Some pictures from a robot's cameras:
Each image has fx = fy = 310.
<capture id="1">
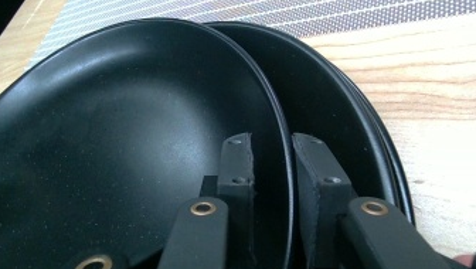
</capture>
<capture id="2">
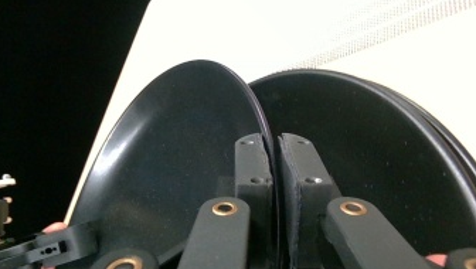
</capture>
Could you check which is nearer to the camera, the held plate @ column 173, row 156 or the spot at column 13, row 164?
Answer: held plate @ column 173, row 156
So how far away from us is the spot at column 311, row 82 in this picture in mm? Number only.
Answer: 161
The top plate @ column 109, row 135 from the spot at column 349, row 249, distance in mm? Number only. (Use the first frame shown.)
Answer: 157
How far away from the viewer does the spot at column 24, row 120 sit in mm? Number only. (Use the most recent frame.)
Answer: 1074
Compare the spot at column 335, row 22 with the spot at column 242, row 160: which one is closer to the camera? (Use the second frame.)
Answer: spot at column 242, row 160
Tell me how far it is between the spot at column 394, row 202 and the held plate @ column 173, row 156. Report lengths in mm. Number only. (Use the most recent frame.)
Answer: 137
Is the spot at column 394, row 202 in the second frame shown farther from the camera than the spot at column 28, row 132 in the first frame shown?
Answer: No
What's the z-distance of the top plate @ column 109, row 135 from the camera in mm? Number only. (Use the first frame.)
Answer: 184
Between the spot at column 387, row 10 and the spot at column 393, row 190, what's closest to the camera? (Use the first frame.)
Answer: spot at column 393, row 190
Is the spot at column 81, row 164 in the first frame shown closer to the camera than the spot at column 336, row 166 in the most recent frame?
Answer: No
